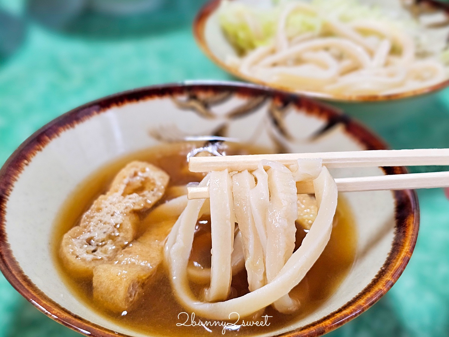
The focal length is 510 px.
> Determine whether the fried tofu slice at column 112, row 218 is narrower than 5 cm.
yes
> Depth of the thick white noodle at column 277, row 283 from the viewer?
16.9 cm
